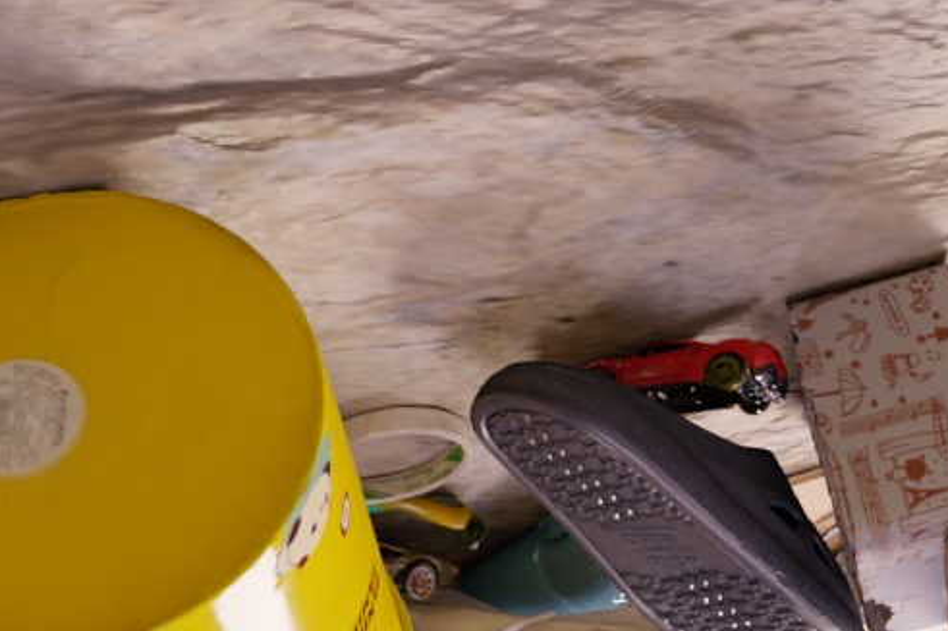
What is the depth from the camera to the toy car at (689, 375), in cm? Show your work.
Edges: (588, 367), (787, 369)
True span across the view ~ 9.3 cm
Span in the image = sqrt((787 - 588)**2 + (369 - 367)**2) = 199 px
Focal length ~ 1770 px
Distance from the camera = focal length * true span / span in the image = 1770 * 9.3 / 199 = 82.7 cm
